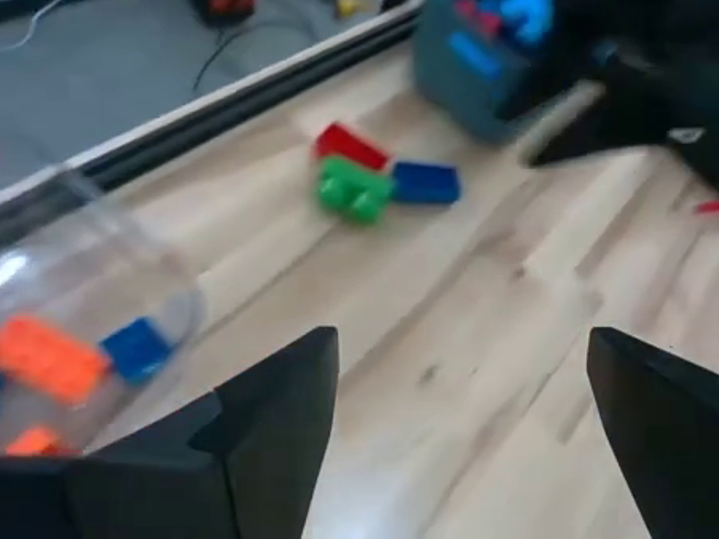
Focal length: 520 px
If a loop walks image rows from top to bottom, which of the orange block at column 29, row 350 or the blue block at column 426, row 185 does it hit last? the orange block
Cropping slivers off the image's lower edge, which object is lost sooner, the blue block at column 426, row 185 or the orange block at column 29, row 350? the orange block
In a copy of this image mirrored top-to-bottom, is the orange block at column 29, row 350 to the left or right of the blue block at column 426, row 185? left
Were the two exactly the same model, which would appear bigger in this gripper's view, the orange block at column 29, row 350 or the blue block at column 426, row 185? the orange block
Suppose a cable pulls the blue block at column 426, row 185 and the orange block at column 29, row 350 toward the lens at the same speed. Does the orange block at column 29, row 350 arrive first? yes
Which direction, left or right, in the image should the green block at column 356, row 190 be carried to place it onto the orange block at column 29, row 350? left
